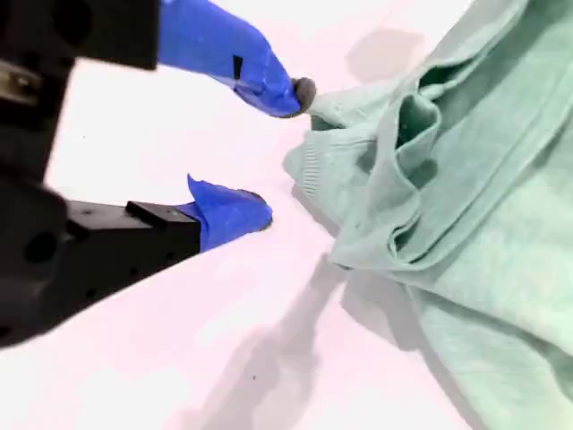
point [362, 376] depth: 166 millimetres
